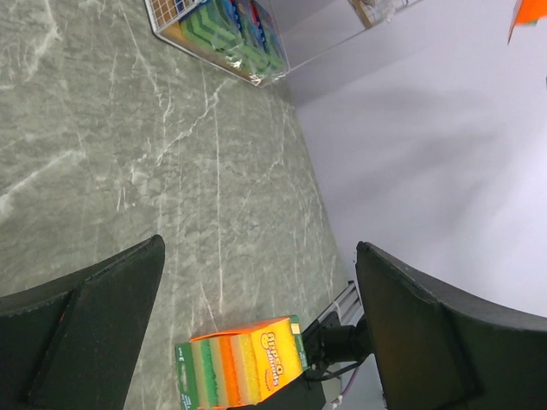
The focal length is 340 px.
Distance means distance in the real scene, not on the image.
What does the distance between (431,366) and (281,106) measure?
31.16 inches

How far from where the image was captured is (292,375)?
0.406 m

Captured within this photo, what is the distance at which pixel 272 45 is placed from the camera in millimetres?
652

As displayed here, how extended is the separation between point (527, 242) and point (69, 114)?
2.773 ft

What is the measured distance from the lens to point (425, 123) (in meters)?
0.783

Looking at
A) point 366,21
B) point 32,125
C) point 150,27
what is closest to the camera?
point 32,125

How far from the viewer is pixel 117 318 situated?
0.106 m

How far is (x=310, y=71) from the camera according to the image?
90.5 cm

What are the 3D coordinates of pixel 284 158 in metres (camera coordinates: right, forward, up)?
(0.025, 0.746, 0.102)

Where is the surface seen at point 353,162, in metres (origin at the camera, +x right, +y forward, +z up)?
(0.206, 0.868, 0.108)

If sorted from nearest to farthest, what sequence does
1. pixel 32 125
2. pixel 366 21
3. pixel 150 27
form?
pixel 32 125 → pixel 150 27 → pixel 366 21

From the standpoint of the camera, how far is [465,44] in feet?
2.410

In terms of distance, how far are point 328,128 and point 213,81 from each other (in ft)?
1.313

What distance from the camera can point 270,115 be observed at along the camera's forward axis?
752mm

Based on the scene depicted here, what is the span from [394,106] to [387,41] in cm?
15.8

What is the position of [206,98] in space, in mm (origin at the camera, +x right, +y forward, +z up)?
(-109, 545, 171)

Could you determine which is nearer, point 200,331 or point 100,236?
point 100,236

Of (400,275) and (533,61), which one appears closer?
(400,275)

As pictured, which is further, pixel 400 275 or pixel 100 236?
pixel 100 236

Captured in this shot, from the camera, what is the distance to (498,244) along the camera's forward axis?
0.732 metres

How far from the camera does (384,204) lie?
2.753 ft

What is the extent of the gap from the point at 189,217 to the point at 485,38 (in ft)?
2.388

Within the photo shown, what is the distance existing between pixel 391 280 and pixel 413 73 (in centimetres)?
81.2
